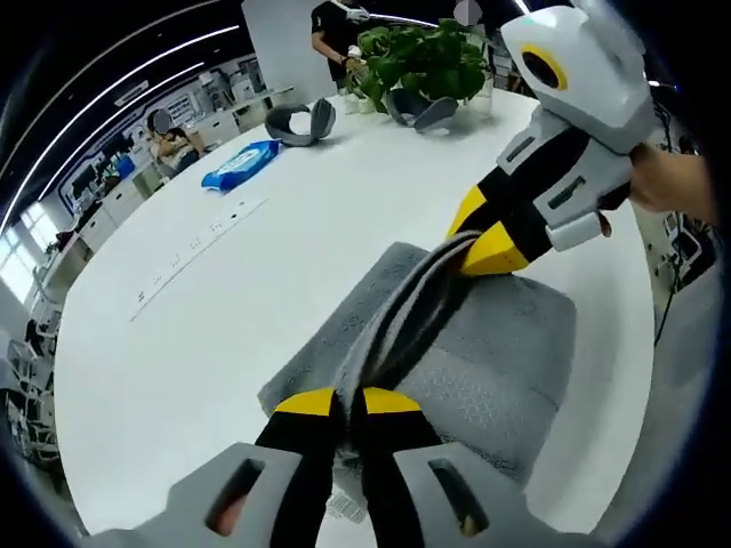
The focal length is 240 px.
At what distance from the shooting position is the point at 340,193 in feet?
1.035

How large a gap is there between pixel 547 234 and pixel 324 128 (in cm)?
46.9

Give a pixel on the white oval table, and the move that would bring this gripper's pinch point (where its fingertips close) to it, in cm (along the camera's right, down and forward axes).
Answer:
(229, 308), offset (-12.8, -1.8, 9.9)

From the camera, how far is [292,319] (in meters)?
0.204

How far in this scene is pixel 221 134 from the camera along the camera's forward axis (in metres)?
1.825

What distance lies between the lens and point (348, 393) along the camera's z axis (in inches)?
4.02

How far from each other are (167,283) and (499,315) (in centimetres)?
38.7

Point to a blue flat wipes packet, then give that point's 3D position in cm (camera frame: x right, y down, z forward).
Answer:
(240, 166), at (-23.3, -22.5, 41.1)

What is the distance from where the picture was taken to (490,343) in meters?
0.126

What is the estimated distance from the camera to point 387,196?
29.5 cm

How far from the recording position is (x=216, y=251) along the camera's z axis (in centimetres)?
28.7

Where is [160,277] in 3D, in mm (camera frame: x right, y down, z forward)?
(-300, 1, 281)

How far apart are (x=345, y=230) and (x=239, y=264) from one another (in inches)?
5.16

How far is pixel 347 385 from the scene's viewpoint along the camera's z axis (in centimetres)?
10.5

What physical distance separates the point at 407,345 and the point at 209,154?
905 millimetres

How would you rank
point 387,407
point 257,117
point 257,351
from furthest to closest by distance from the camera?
point 257,117 > point 257,351 > point 387,407

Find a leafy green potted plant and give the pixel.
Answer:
(430, 63)

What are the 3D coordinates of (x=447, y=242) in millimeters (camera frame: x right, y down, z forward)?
(58, -22, 146)

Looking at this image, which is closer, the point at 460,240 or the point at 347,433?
the point at 347,433

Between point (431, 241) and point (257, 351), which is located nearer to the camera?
point (257, 351)
